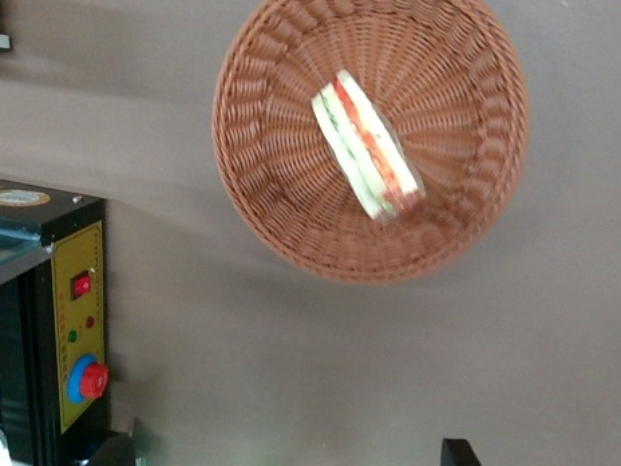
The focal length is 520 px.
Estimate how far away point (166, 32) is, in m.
0.52
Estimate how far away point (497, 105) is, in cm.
47.6
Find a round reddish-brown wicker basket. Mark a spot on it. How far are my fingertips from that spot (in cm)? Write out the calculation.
Where the fingertips would meet: pixel (292, 446), depth ≈ 16.3 cm
Round reddish-brown wicker basket: pixel (418, 39), depth ≈ 48.4 cm
Ahead = object depth - fingertip depth = 48.4 - 16.3 = 32.1 cm
Right of the fingertips ≈ 9.3 cm
Down from the fingertips ≈ -27.8 cm
Straight-line distance = sqrt(ahead^2 + right^2 + down^2) = sqrt(32.1^2 + 9.3^2 + (-27.8)^2) = 43.5 cm
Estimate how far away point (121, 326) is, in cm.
65.6
